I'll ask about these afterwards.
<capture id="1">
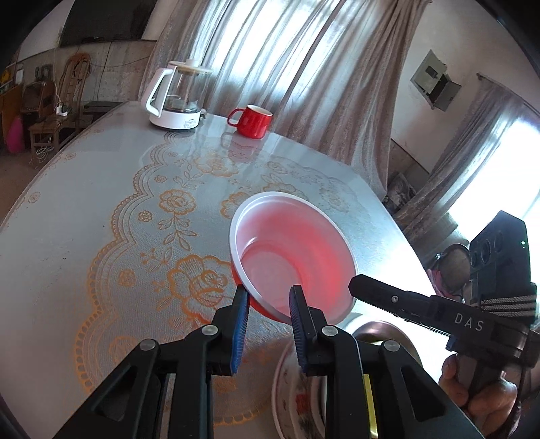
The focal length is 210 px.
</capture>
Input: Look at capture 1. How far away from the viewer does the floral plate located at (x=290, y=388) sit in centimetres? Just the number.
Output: 13.6
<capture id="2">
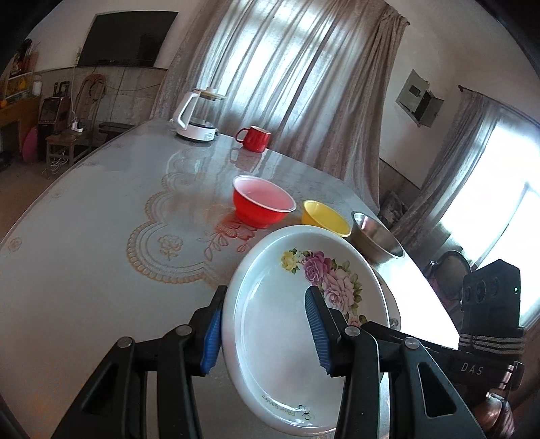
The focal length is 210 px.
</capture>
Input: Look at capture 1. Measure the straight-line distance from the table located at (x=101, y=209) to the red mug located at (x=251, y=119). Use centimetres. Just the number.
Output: 44.7
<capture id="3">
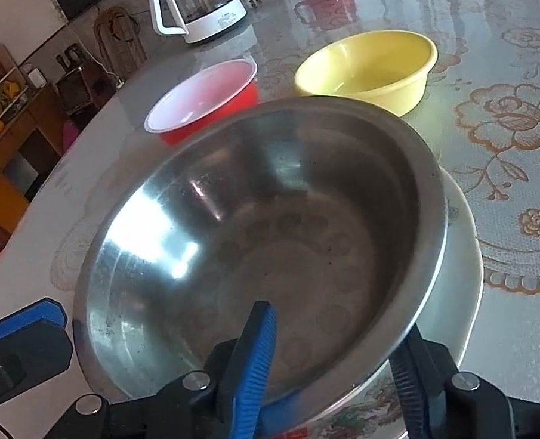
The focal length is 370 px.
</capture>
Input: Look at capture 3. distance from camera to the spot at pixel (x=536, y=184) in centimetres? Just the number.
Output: 16.8
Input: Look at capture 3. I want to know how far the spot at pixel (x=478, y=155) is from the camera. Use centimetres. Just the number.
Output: 19.9
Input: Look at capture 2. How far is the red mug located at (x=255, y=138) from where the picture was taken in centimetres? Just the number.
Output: 66.9
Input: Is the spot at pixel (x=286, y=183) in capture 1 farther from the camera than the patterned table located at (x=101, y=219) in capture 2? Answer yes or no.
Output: Yes
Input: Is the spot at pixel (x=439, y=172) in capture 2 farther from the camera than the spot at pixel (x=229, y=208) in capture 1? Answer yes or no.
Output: Yes
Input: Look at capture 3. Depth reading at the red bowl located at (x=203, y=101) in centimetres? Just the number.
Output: 34.8
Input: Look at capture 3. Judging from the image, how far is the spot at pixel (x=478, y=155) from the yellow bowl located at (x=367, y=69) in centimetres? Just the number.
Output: 13.9
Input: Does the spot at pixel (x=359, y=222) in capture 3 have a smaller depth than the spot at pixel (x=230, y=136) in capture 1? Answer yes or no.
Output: Yes
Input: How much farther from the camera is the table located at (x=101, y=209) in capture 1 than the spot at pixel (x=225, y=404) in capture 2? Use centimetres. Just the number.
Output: 7.9
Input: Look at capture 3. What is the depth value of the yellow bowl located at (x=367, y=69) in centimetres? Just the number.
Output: 29.2
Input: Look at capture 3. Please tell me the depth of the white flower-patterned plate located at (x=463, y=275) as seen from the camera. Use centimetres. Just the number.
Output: 11.8
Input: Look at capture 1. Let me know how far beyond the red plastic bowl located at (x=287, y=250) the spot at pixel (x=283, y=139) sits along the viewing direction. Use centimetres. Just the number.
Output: 45.6
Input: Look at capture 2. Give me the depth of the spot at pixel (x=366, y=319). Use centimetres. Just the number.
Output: 15.2
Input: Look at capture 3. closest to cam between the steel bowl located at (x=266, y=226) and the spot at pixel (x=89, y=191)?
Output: steel bowl located at (x=266, y=226)
